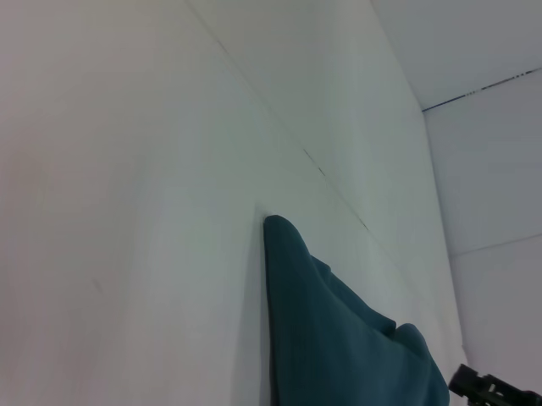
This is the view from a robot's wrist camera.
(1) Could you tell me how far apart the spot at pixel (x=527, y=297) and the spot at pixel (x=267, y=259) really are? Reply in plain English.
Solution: approx 68.4 cm
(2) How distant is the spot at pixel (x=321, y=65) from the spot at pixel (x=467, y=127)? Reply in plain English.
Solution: That's roughly 59.3 cm.
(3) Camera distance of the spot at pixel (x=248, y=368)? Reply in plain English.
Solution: Maybe 30.4 cm.
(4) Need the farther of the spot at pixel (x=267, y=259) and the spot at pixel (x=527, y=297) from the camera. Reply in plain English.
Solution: That would be the spot at pixel (x=527, y=297).
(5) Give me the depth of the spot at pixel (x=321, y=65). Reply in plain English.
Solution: 60.8 cm, roughly.
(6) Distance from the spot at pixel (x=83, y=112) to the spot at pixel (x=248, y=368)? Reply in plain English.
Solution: roughly 16.9 cm
